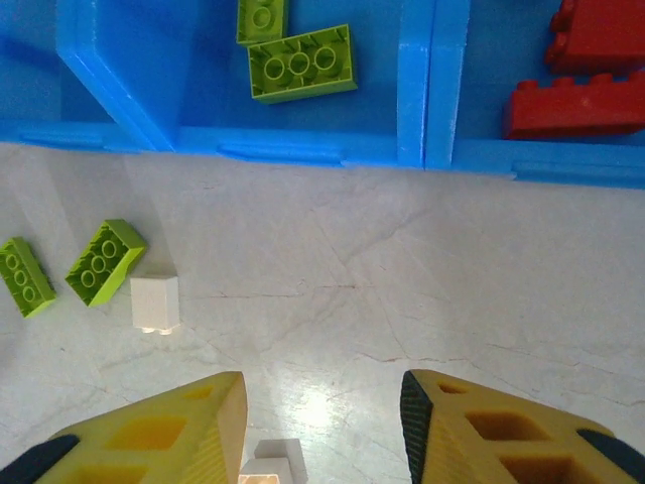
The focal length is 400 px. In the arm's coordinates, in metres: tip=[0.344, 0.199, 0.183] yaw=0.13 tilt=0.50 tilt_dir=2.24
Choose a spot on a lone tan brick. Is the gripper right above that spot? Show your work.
Lone tan brick: at (272, 464)
Where the gripper would land: (393, 287)
Offset right in the picture ≈ -0.084 m
Offset up in the picture ≈ -0.129 m
Picture right, in the arm's axes = (cos(yaw), sin(yaw)) = (cos(0.13), sin(0.13)) = (0.992, 0.130)
Picture up, in the arm's axes = (-sin(yaw), cos(yaw)) = (-0.130, 0.992)
Move = offset right × picture right + offset up × picture up = -0.084 × (0.992, 0.130) + (-0.129) × (-0.130, 0.992) = (-0.067, -0.139) m
New position = tip + move = (0.344, 0.199) + (-0.067, -0.139) = (0.277, 0.060) m
Distance to move = √((-0.067)² + (-0.139)²) = 0.154 m
Lined up (within 0.02 m)? 0.154 ≥ 0.02, so no
